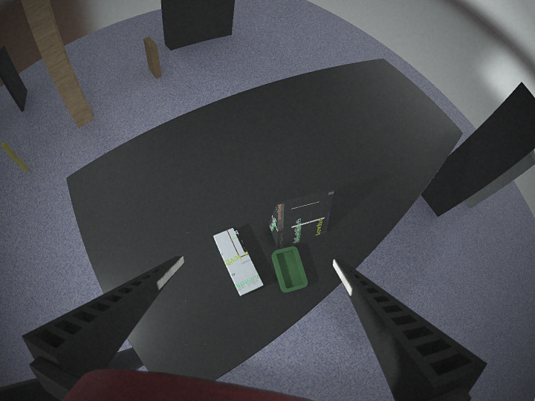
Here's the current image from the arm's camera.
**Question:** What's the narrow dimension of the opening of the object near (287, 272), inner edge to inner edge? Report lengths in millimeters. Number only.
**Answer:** 41

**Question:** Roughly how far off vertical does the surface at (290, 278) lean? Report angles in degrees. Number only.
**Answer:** 90

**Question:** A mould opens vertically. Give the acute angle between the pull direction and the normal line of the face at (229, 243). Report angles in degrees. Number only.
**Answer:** 0

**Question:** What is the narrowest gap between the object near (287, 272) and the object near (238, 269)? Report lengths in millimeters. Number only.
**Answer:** 35

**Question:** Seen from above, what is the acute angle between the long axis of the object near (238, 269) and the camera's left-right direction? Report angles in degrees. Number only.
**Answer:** 63

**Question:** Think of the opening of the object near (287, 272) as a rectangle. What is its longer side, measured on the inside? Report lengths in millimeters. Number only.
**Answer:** 76

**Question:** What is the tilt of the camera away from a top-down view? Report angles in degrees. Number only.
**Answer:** 28

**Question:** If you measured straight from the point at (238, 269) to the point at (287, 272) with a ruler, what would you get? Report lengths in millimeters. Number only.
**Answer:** 103

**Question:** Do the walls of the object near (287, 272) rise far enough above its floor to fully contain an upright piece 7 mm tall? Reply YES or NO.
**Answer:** YES

